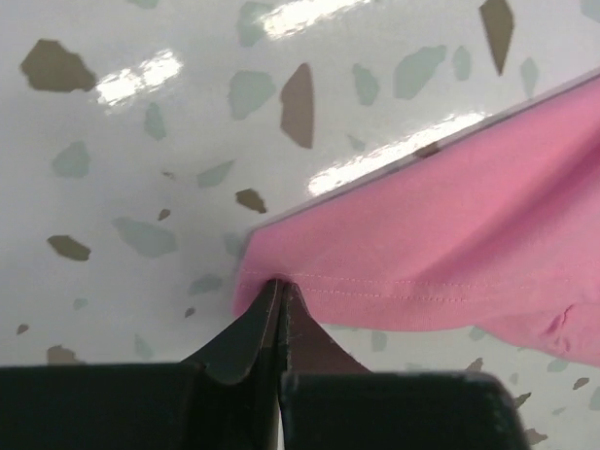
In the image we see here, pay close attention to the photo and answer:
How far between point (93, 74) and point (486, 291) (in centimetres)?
17.1

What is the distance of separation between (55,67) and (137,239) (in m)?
0.059

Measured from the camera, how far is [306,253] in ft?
0.486

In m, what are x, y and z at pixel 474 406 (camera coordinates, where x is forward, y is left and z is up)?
(0.032, -0.015, -0.015)

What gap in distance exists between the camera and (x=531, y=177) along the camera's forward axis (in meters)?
0.147

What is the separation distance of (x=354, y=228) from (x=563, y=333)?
5.15 inches

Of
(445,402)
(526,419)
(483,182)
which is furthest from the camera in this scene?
(526,419)

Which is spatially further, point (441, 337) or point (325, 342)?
point (441, 337)

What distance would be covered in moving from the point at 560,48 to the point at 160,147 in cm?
14.6

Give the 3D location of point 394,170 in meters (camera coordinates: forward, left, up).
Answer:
(0.142, -0.035, 0.020)

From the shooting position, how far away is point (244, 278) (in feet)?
0.488

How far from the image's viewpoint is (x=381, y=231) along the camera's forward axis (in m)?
0.149

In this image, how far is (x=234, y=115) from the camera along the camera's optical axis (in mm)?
125

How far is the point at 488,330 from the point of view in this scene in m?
0.179

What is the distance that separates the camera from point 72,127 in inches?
4.66

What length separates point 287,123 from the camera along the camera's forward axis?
0.424ft

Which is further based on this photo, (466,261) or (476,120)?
(466,261)

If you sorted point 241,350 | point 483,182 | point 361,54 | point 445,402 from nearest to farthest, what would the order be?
point 445,402 → point 241,350 → point 361,54 → point 483,182

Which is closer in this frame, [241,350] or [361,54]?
[241,350]

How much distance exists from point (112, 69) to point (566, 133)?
16.1 cm

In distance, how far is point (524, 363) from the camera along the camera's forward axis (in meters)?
0.195

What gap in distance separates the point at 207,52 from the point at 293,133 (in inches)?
1.45

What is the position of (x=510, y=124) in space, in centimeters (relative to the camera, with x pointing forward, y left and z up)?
(13.9, -7.8, 3.7)
